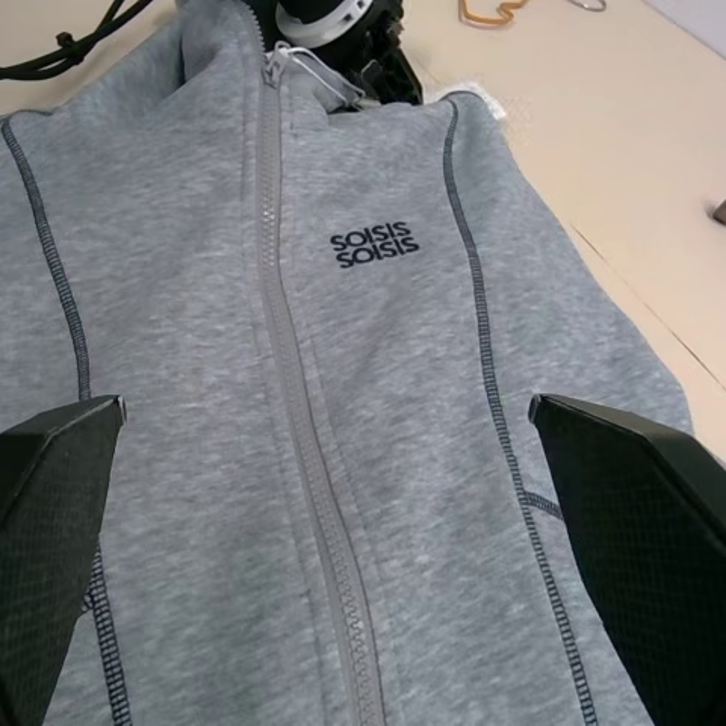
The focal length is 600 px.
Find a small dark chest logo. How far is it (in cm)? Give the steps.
Pixel: (375, 242)
Edges: (336, 252), (412, 235)
Apparent size = sqrt((412 - 336)^2 + (252 - 235)^2) = 78 px
Real size: about 4.0 cm
Depth = focal length * real size / apparent size = 600 * 4.0 / 78 = 30.8 cm
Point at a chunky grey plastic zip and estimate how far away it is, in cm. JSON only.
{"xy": [348, 601], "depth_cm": 20.0}
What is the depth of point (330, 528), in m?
0.21
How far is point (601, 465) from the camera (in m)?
0.08
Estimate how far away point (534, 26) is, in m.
0.58
